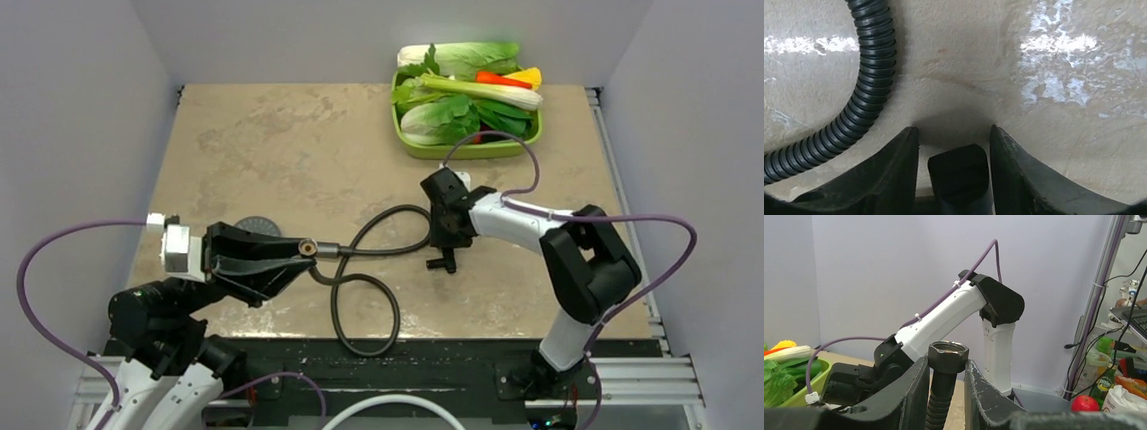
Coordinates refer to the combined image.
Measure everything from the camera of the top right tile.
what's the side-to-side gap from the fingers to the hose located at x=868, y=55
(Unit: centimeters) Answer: Left 3.1 centimeters
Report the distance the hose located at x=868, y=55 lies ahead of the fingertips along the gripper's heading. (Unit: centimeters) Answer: Roughly 0.9 centimeters
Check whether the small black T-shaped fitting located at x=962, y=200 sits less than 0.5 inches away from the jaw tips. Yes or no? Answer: No
